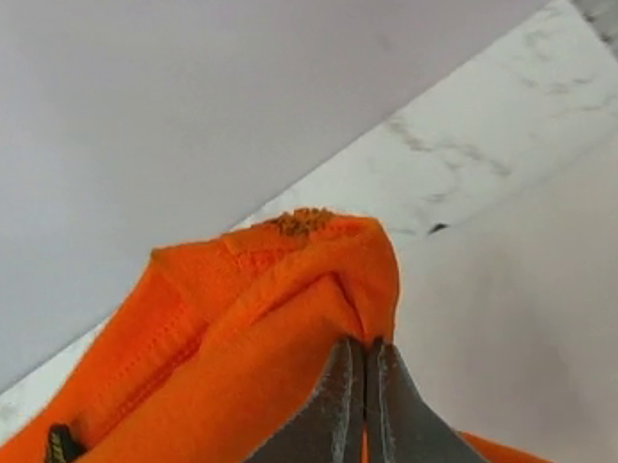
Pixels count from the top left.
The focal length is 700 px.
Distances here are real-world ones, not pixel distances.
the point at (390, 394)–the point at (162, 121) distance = 540 mm
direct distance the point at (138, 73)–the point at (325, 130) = 187 mm
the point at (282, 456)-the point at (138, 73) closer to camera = The point at (282, 456)
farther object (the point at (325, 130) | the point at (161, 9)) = The point at (325, 130)
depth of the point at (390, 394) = 108 mm
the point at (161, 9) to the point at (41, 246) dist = 288 mm
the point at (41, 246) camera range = 700 mm
